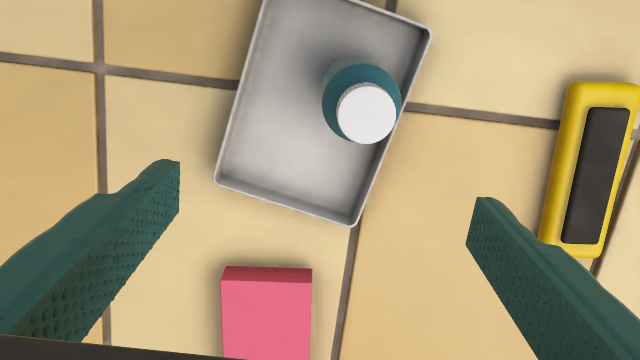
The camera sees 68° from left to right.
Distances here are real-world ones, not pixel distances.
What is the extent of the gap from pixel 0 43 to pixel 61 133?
0.297 ft

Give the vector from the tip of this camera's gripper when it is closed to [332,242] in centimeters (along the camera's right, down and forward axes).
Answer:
(1.0, 5.3, 27.1)

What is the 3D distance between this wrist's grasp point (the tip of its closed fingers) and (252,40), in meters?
0.226

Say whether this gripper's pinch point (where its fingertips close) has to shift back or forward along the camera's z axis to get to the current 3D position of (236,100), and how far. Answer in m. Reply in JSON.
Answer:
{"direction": "forward", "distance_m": 0.195}

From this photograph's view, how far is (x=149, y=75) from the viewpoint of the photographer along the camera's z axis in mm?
434

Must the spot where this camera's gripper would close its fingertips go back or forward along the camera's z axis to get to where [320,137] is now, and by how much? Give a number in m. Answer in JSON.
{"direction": "forward", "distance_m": 0.232}

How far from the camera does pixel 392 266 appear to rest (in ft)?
1.598

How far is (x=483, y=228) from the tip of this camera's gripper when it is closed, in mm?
66

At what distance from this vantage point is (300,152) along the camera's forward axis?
0.444 meters

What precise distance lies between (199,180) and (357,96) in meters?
0.220

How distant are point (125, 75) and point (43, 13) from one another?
8.2 centimetres

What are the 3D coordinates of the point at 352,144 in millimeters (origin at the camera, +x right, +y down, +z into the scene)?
(30, -33, 442)

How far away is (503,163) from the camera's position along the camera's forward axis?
45.1 centimetres

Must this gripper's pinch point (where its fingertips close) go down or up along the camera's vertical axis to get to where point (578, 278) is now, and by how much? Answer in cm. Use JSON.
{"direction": "down", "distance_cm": 1.9}

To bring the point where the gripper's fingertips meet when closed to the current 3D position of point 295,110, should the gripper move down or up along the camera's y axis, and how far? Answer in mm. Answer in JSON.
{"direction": "up", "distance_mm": 74}

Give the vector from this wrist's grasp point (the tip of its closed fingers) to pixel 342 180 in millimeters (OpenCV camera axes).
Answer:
(19, -10, 245)

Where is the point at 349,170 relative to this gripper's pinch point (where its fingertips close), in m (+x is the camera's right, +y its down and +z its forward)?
(0.025, -0.020, 0.242)

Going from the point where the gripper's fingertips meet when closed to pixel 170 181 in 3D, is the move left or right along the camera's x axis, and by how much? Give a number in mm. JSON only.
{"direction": "left", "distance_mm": 62}

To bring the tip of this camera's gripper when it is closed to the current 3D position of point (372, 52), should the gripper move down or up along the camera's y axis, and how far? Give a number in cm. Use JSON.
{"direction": "up", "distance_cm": 12.3}

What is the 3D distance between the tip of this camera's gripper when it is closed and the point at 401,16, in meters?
0.233
